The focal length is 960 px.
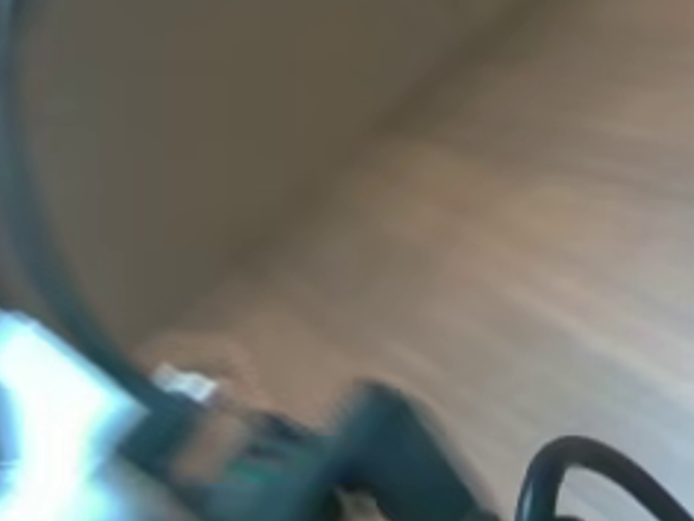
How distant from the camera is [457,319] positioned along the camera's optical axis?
74.9cm

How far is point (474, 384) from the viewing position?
685 mm

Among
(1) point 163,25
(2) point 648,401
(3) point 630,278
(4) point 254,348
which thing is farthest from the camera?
(1) point 163,25

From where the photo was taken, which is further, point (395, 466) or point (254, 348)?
point (254, 348)

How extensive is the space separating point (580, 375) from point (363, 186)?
427mm

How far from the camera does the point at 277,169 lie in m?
1.045

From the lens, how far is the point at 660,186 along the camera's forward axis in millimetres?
704

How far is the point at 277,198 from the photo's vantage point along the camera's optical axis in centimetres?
105.3

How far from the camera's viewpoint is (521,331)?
27.17 inches

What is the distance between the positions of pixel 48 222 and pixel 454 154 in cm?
39.1

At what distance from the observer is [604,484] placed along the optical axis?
55.1 centimetres

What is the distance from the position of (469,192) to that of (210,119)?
0.961 ft

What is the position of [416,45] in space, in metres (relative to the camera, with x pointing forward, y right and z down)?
(1.067, 0.080, -0.241)

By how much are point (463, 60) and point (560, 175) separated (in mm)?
313

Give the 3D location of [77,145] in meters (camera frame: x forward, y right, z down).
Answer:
(0.966, -0.248, -0.111)

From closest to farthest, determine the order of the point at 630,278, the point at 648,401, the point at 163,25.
1. the point at 648,401
2. the point at 630,278
3. the point at 163,25

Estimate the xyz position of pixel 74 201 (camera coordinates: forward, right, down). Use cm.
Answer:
(97.7, -25.3, -5.8)

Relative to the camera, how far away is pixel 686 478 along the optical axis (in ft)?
1.699

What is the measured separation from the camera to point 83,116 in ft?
3.154

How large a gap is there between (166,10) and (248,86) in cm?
10.9

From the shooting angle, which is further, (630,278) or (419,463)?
(630,278)

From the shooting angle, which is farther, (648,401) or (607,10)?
(607,10)

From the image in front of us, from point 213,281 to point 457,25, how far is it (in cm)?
39.1
